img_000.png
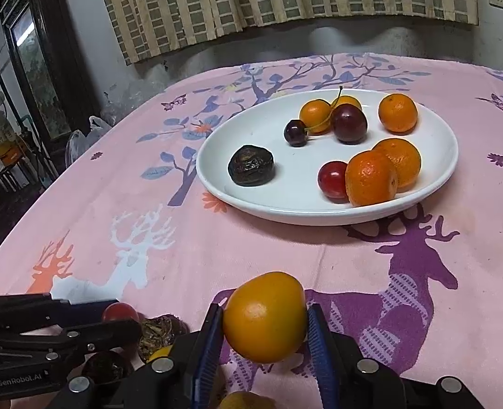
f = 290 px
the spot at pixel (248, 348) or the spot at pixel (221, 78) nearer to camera The spot at pixel (248, 348).
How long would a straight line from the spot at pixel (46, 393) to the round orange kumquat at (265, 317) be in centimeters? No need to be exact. 12 cm.
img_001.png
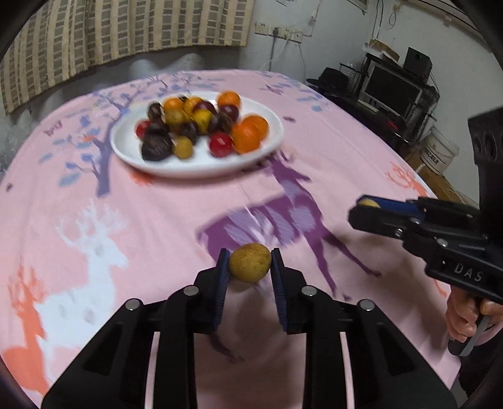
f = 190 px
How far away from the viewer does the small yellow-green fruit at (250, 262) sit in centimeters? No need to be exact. 11 cm.
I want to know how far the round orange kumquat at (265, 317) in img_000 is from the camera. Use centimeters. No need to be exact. 11 cm.
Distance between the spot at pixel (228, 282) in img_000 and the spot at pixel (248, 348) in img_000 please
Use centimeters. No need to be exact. 9 cm.
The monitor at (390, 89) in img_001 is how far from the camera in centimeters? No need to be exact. 91 cm.
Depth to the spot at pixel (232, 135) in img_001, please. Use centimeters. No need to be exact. 22 cm.
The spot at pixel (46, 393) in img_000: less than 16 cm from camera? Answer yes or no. Yes.
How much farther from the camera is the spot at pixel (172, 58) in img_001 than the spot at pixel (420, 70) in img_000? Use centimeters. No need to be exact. 27 cm.
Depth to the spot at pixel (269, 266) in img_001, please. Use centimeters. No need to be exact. 12 cm.
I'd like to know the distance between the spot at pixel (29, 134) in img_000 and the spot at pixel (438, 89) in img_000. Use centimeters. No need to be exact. 237 cm.
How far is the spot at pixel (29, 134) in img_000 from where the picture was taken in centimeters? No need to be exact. 164 cm.
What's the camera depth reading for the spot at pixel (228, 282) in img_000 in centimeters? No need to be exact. 19 cm.
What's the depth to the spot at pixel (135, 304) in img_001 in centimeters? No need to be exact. 6 cm.
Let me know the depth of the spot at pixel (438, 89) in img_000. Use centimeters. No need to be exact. 37 cm.
